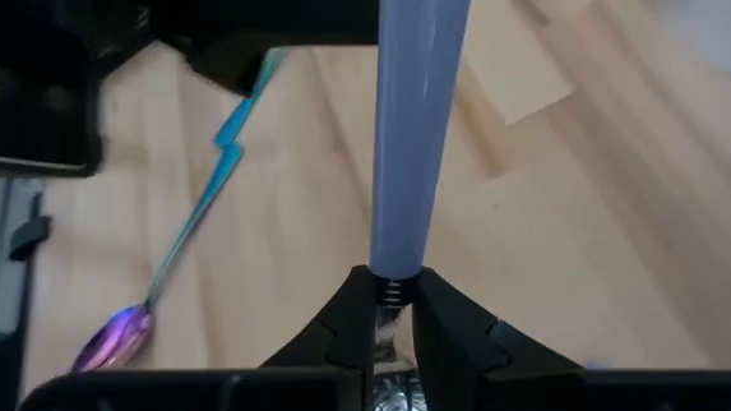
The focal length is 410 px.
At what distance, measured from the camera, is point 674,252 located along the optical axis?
0.606ft

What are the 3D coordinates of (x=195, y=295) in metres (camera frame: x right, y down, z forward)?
(-0.120, 0.064, 0.291)

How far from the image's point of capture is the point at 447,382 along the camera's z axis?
77mm

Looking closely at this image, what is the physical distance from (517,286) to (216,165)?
24.3cm

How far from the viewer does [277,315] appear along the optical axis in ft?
0.84

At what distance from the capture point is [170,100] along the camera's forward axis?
39.2 centimetres

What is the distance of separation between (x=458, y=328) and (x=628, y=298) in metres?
0.15

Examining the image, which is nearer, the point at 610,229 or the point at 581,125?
the point at 610,229

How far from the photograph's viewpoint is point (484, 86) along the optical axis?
25.7 centimetres

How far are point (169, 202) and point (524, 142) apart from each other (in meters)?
0.28

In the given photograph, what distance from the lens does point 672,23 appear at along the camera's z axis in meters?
0.22

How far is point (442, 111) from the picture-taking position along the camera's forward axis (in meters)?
0.08

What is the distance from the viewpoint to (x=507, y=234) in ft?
0.71

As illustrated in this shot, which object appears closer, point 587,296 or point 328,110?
point 587,296

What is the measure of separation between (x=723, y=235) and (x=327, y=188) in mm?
207

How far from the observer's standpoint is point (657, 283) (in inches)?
7.20

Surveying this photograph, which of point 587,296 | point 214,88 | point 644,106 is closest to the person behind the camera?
point 587,296

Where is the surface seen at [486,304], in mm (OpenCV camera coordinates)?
(61, 50, 209)

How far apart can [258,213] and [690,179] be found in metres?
0.25

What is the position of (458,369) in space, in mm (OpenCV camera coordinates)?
(16, 28, 71)

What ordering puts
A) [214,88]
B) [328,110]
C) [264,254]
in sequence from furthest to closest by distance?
[214,88], [328,110], [264,254]

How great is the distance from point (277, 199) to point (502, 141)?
153 millimetres
